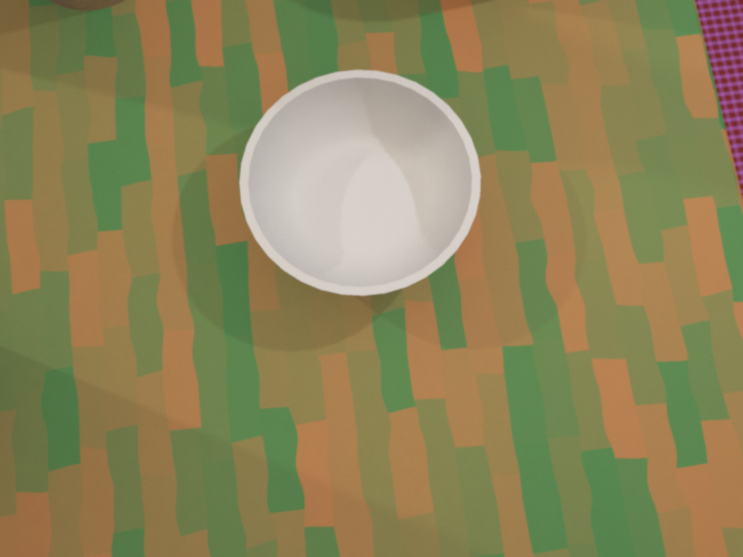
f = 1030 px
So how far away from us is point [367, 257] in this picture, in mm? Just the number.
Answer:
372
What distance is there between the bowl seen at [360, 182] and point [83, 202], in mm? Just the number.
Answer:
103
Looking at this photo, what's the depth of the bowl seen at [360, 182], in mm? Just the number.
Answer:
381
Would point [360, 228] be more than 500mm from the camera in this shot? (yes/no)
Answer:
no
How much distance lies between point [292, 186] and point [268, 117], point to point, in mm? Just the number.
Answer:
28
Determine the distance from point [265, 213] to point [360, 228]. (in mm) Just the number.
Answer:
36
